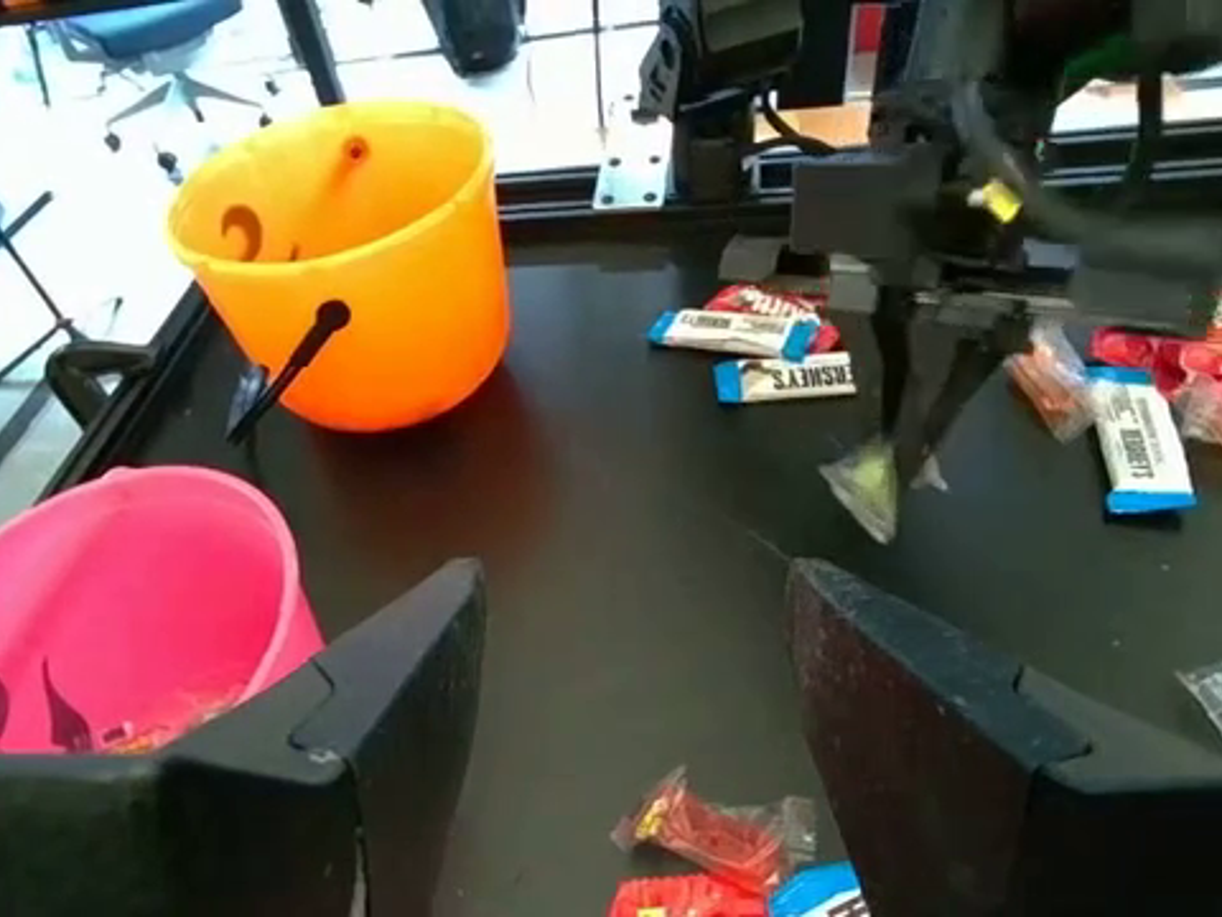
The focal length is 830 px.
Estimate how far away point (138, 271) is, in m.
2.43
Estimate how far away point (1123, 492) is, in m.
0.37
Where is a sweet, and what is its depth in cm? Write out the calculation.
Pixel: (869, 485)
Endpoints: (852, 451), (896, 531)
Size in pixels = √((896 − 852)² + (531 − 451)²) = 91 px
Physical size ≈ 3.9 cm
Depth = focal length × physical size ÷ size in pixels = 830 × 3.9 ÷ 91 = 35.6 cm
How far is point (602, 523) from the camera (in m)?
0.41
